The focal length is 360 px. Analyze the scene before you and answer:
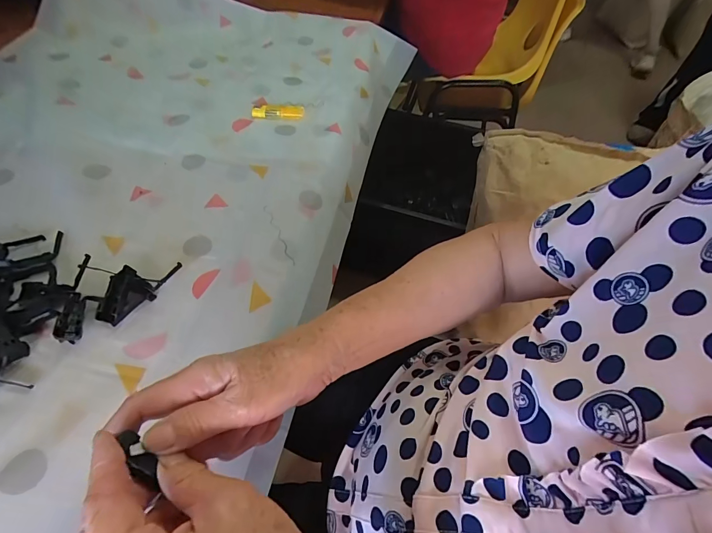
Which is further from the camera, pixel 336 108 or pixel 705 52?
pixel 705 52

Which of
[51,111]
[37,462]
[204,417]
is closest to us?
[204,417]

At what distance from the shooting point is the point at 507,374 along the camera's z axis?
26.9 cm

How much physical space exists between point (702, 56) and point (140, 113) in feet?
5.708

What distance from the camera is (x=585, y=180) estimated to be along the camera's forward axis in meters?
0.585

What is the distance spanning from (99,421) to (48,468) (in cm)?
4.3

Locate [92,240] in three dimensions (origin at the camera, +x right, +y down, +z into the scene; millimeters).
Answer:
(-301, -29, 414)

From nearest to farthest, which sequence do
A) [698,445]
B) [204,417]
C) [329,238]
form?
[698,445], [204,417], [329,238]

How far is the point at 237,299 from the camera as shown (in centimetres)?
37.7

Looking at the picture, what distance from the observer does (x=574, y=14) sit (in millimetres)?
868

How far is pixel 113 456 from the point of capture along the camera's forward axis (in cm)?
18.8

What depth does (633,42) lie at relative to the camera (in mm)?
1710

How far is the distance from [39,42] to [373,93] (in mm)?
590

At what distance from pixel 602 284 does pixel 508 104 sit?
1029 mm

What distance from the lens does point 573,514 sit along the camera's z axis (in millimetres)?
199

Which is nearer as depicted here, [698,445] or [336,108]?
[698,445]

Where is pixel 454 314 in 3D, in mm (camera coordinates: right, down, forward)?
(88, 43, 325)

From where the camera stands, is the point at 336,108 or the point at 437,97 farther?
the point at 437,97

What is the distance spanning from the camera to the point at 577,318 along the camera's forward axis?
0.792ft

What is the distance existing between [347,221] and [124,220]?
27.5cm

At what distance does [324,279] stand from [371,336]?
151mm

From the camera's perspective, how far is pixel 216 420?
0.701 ft

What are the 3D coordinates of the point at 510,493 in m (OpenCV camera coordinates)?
(0.095, 0.139, 0.222)
